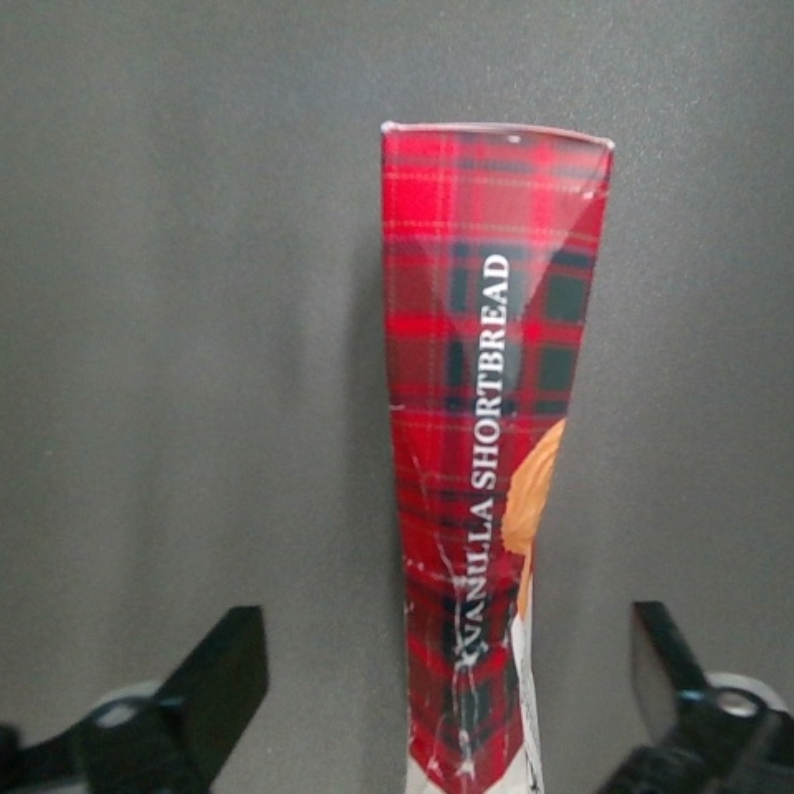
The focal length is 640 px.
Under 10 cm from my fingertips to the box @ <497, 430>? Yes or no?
Yes.
